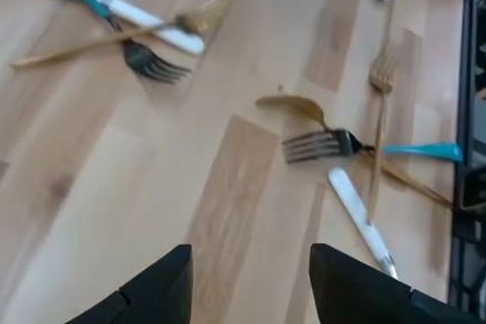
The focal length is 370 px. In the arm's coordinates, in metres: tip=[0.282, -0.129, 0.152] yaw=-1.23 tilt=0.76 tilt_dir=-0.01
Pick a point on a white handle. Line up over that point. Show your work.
White handle: at (186, 41)
Going straight down, the gripper lands at: (162, 302)
Error right in the image ≈ 0.006 m
Error up in the image ≈ 0.220 m
Image right, in the arm's axes = (cos(yaw), sin(yaw)) = (cos(-1.23), sin(-1.23)) = (0.334, -0.942)
Image up, in the arm's axes = (-sin(yaw), cos(yaw)) = (0.942, 0.334)
Move = error right · image right + error up · image up = 0.006 · (0.334, -0.942) + 0.220 · (0.942, 0.334) = (0.209, 0.068) m
Target = tip + move = (0.282, -0.129) + (0.209, 0.068) = (0.491, -0.061) m
Distance to move = √(0.209² + 0.068²) = 0.220 m
Lined up before moving (within 0.02 m)? 0.220 ≥ 0.02, so no
